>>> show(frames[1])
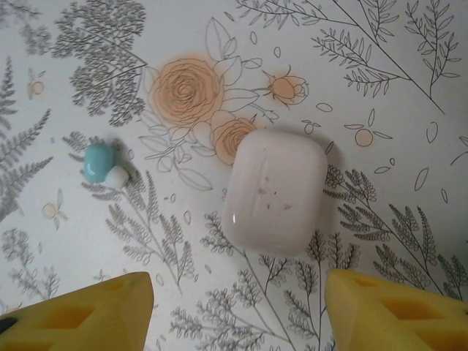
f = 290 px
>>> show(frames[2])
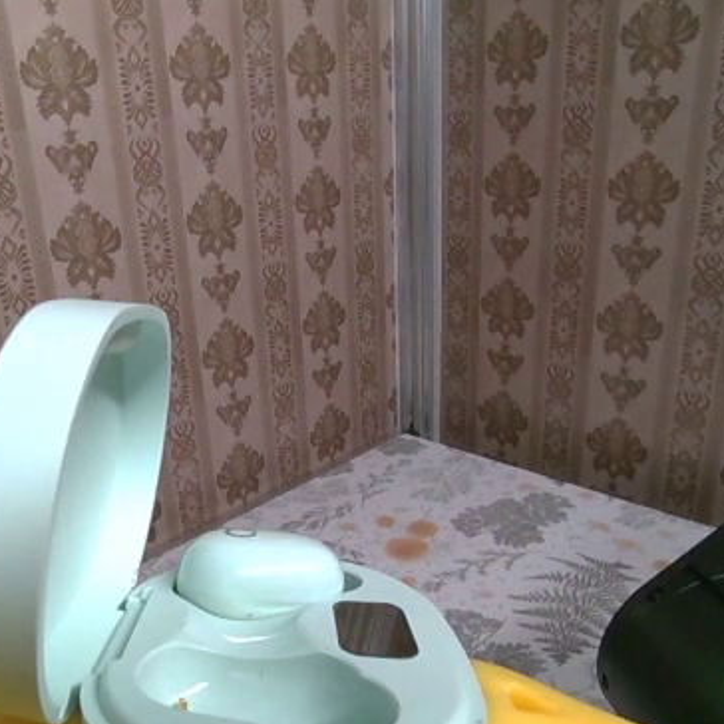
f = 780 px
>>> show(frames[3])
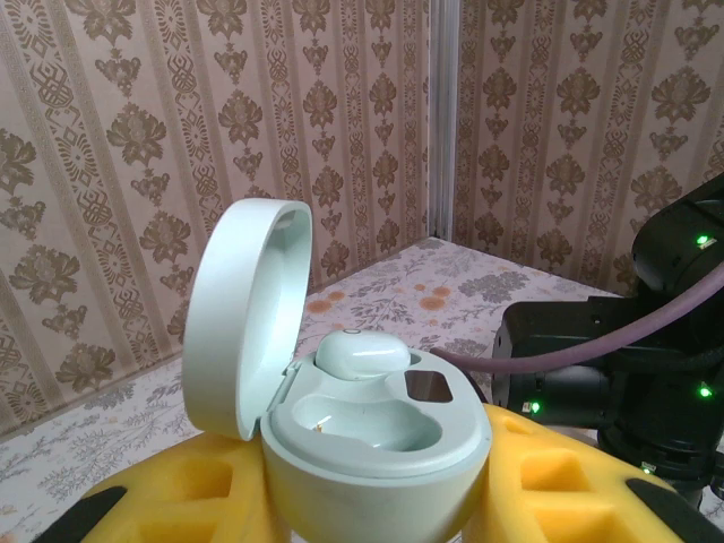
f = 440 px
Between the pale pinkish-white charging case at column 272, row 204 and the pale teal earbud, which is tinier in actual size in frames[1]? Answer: the pale teal earbud
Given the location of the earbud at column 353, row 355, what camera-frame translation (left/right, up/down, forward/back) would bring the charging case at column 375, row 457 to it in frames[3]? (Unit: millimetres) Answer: 4 mm to the left, 9 mm up, 30 mm forward
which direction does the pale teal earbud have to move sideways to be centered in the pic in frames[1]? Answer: right
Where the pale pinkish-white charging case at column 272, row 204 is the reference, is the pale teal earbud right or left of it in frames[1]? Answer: left
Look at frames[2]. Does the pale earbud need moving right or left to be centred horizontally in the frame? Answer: right
